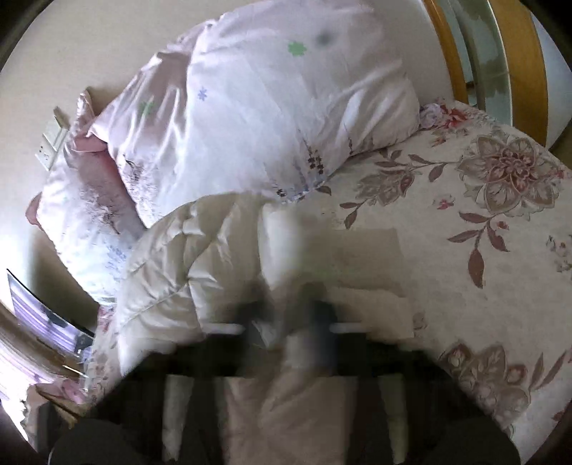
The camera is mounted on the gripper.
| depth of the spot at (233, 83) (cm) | 22.0 |
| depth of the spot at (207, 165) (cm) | 27.4 |
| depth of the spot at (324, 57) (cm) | 19.9 |
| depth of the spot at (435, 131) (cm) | 26.7 |
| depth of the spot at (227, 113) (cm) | 23.9 |
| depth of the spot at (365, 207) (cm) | 25.5 |
